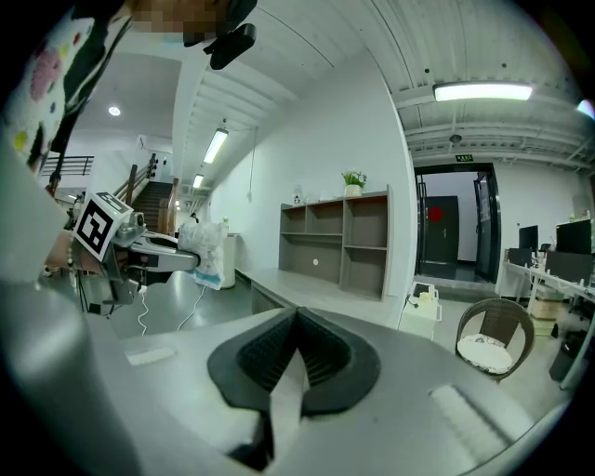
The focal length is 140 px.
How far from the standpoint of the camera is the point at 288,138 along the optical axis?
1.440 metres

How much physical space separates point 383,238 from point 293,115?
171.4 cm

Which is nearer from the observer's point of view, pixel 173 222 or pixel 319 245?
pixel 319 245

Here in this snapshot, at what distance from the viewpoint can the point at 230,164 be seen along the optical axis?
3030 mm

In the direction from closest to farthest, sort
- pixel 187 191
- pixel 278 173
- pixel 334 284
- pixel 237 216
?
pixel 334 284 → pixel 278 173 → pixel 237 216 → pixel 187 191

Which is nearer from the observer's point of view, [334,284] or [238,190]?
[334,284]

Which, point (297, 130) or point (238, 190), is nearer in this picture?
point (297, 130)

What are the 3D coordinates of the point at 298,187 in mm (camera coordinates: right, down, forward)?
(21, -430, 1207)

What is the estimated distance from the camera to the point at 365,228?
83.8 centimetres

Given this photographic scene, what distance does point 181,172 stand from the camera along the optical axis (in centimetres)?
311.0

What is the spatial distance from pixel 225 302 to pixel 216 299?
12.9 centimetres

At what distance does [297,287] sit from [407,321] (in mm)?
868

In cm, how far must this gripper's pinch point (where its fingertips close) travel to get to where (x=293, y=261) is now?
121.1

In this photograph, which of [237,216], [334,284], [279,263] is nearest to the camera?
[334,284]

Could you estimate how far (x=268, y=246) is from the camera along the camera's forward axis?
65.06 inches

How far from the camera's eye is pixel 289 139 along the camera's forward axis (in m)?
1.432

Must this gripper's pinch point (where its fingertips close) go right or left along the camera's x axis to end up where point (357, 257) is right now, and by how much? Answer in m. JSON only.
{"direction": "right", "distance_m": 0.405}

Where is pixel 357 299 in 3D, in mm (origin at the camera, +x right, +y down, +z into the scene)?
(323, 341, 669)

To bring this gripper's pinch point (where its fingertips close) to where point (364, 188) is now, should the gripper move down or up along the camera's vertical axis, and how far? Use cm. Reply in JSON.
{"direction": "up", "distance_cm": 36.5}

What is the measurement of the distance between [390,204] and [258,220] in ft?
5.090

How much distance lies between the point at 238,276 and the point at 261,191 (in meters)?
1.491

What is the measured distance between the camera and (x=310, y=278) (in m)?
1.054

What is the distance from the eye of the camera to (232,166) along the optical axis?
282.3 centimetres

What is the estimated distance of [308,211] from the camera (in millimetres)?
1046

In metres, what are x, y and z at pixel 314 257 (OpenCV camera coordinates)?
(0.149, 0.176, 1.130)

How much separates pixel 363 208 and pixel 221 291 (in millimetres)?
1837

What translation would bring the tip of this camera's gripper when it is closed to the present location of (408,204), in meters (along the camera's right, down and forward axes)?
(0.637, -0.230, 0.548)
